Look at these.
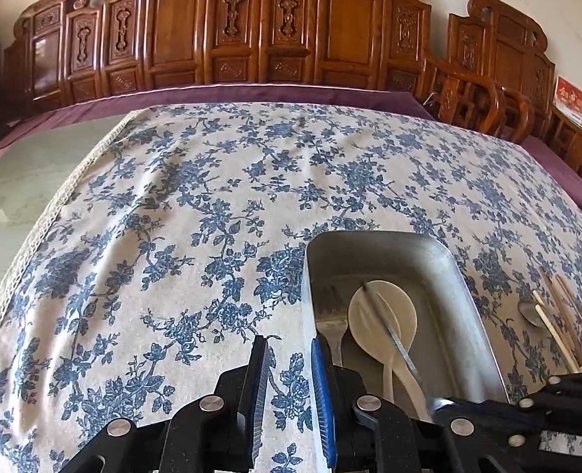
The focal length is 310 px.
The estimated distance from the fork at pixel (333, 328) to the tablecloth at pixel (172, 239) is 18.1cm.
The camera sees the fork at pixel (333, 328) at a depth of 22.0cm.
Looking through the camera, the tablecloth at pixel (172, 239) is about 29.2cm away.
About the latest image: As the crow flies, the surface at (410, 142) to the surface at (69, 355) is 57.9cm.
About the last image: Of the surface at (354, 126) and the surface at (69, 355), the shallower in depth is the surface at (69, 355).
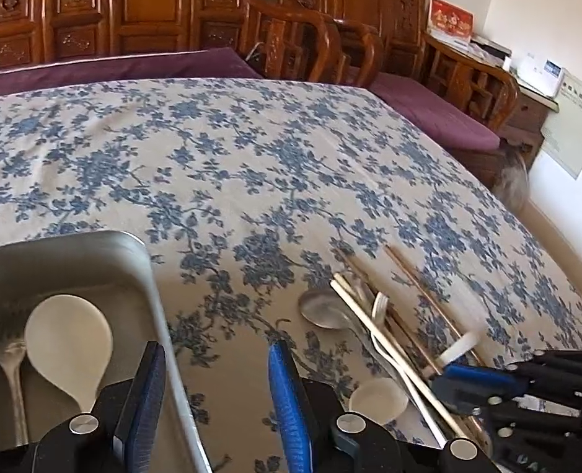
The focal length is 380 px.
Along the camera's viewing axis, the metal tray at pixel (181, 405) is 17.1cm out.
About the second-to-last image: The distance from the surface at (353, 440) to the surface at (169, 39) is 139.3cm.
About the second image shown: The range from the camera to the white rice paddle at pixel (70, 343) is 19.4cm.
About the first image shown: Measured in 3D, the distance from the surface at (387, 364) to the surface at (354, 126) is 44.5cm.
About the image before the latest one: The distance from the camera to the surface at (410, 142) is 51.1cm.
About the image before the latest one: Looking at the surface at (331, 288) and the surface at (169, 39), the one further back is the surface at (169, 39).
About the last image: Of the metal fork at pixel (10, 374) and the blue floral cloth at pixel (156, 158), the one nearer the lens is the metal fork.
